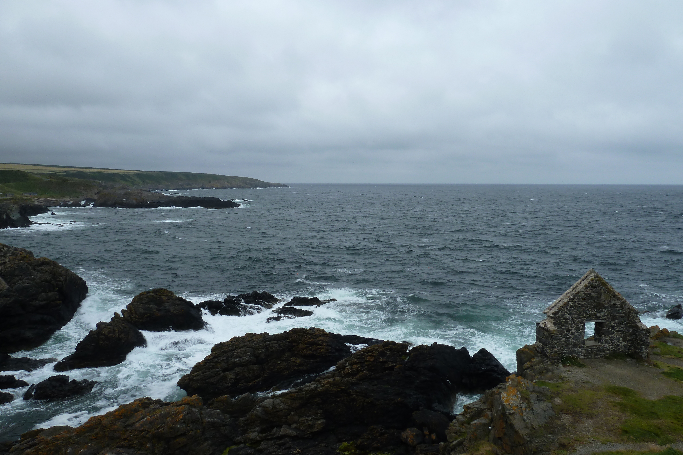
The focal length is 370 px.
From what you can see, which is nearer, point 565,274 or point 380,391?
point 380,391

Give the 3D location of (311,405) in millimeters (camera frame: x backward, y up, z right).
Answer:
(-16812, -8023, -1372)

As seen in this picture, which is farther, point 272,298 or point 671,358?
point 272,298

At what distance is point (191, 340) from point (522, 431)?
71.6 feet

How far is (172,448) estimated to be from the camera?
46.8 ft

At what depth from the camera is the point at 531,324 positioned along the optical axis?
91.9 ft

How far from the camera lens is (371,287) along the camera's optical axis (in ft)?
124

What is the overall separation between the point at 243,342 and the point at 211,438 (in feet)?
23.5

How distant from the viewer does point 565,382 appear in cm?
1423

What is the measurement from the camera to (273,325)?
28.0 m

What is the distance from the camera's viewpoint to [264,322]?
94.2 feet

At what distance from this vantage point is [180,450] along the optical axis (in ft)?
47.2

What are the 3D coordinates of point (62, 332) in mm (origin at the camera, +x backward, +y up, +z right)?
(-27031, -7574, -20196)

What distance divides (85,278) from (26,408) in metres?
23.2

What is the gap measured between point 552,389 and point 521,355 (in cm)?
294

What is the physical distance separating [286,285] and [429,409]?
2367cm

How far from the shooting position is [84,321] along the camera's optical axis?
28.5m

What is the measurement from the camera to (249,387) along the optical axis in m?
19.8

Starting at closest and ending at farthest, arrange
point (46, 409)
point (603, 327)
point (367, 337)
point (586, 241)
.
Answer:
point (603, 327) < point (46, 409) < point (367, 337) < point (586, 241)

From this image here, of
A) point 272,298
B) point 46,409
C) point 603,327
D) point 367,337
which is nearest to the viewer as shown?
point 603,327

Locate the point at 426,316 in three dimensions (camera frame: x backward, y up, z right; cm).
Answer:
(-3019, -723, 686)

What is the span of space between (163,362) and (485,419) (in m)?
19.3
